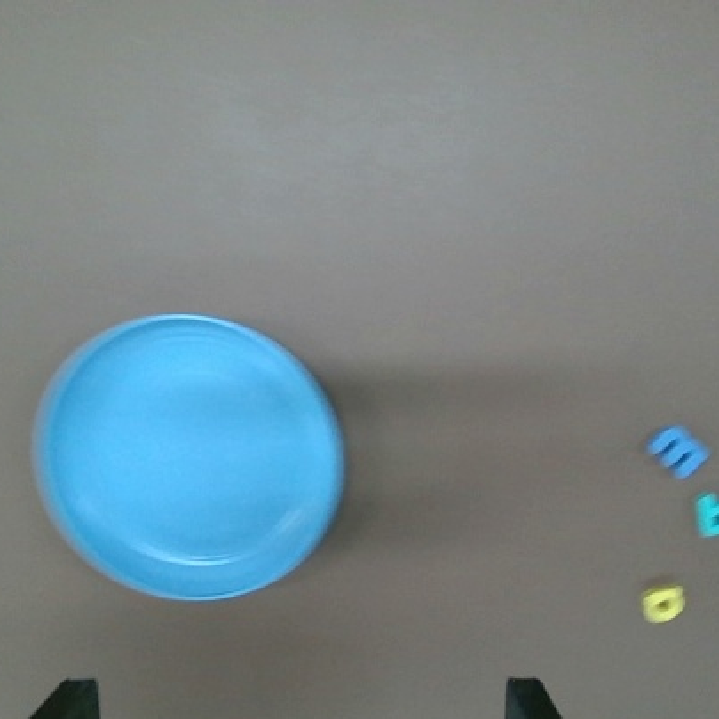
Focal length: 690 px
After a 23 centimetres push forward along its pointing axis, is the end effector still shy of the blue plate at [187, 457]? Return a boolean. True
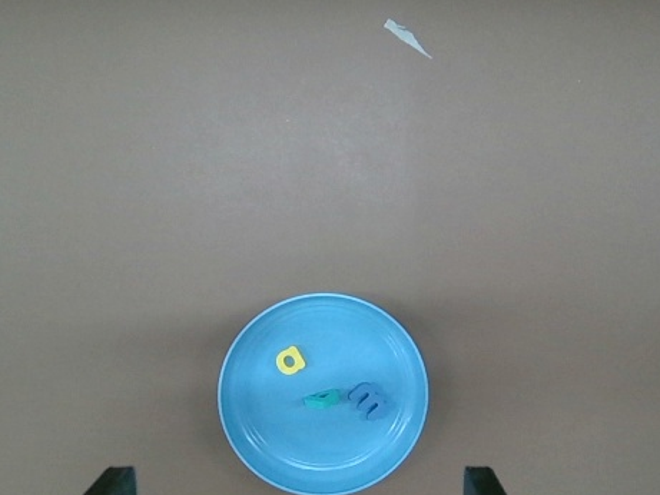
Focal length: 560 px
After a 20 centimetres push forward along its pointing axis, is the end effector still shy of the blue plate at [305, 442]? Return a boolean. True
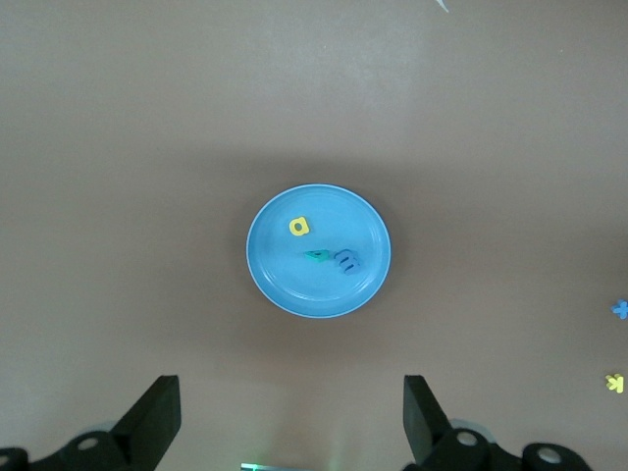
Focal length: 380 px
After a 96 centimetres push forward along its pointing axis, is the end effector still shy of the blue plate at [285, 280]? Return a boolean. False
